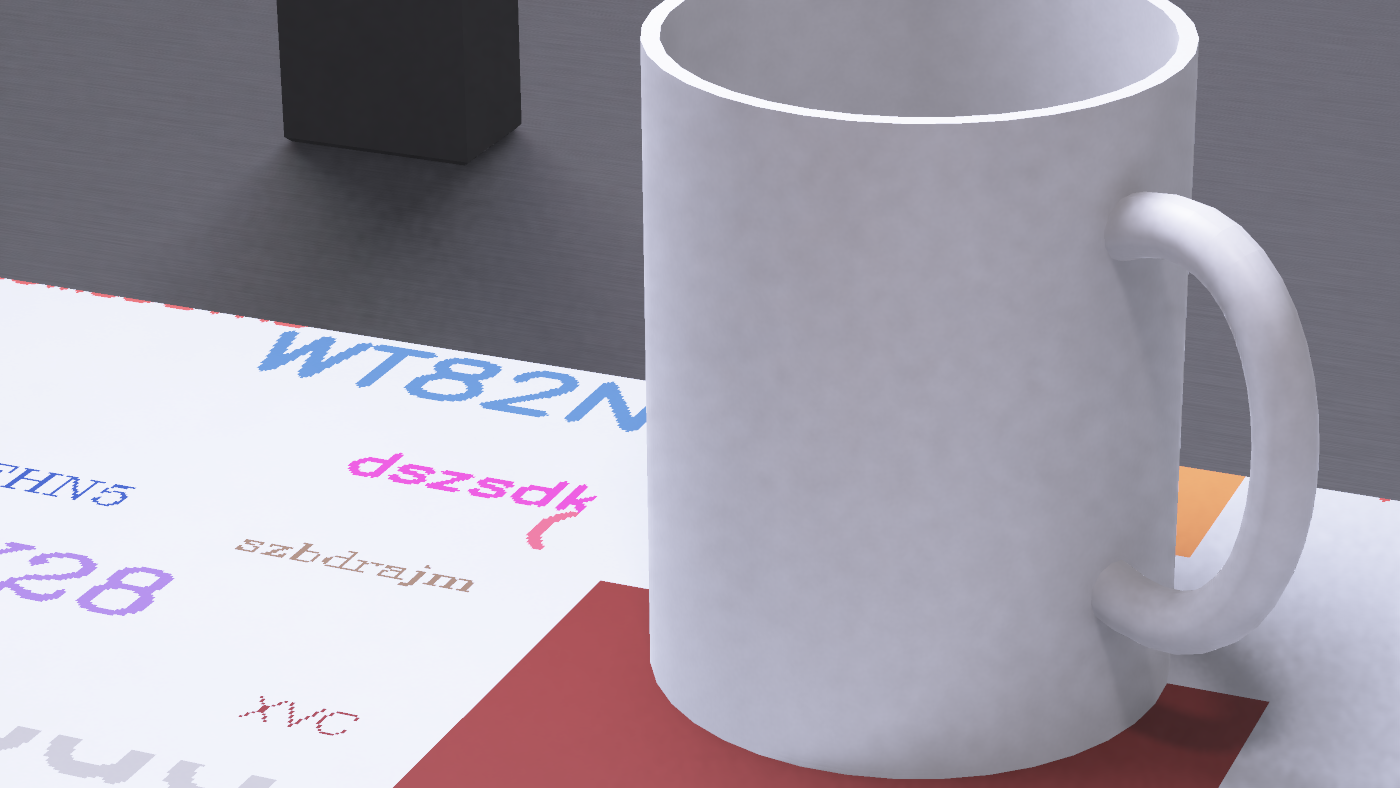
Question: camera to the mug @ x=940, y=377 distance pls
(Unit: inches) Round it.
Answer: 22 inches

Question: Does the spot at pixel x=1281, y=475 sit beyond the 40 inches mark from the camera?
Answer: No

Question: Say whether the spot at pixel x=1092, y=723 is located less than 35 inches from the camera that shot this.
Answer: Yes

